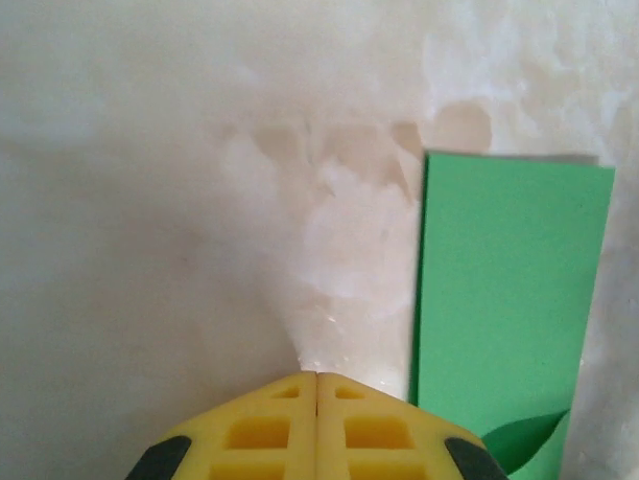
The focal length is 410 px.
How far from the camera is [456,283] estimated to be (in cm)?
12.3

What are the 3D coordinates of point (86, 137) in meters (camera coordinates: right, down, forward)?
(-0.037, -0.016, 0.065)

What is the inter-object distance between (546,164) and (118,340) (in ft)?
0.457

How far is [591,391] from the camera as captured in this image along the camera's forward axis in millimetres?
191

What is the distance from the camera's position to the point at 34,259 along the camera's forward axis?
0.064m

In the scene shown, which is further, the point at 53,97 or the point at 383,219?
the point at 383,219

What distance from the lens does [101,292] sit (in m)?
0.070

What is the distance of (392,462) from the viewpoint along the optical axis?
0.191ft

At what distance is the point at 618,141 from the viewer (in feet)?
0.554

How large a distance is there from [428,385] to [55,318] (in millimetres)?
99

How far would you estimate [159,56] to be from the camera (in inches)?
2.73

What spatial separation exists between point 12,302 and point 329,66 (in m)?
0.073

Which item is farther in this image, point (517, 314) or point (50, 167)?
point (517, 314)

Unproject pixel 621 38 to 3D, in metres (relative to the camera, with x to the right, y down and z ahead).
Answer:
(0.116, -0.077, 0.158)

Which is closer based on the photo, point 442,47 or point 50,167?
point 50,167

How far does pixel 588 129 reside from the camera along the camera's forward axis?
0.154 meters

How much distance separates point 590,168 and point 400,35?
0.105 meters

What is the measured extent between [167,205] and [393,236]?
0.186 feet

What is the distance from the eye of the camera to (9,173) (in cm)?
6.0

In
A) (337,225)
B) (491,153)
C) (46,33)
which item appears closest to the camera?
(46,33)

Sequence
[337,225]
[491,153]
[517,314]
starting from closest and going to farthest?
[337,225] < [491,153] < [517,314]

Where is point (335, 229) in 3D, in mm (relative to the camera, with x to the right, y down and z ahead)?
(4, -2, 95)

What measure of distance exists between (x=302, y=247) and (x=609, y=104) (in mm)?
146
